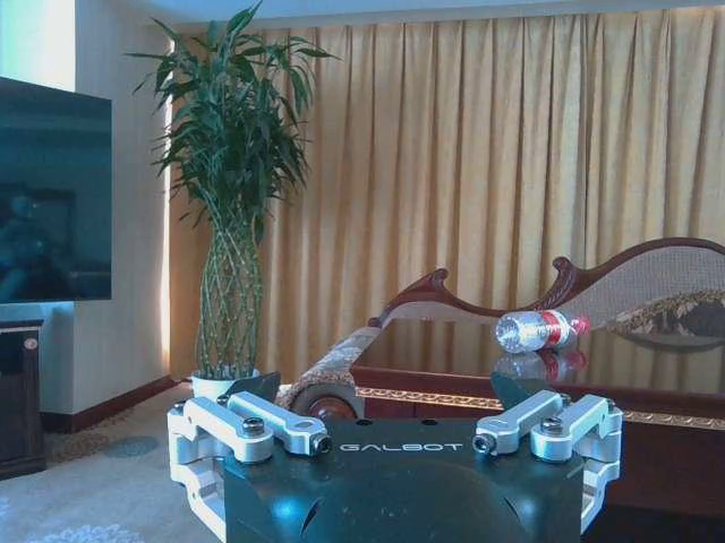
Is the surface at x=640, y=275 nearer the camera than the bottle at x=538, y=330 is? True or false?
False.
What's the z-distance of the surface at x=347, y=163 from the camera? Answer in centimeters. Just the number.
275.7
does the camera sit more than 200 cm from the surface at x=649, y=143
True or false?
True.
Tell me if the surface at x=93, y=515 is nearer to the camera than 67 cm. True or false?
False.
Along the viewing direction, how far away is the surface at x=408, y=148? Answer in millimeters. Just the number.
2692
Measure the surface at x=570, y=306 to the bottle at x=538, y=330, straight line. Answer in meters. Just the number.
1.503
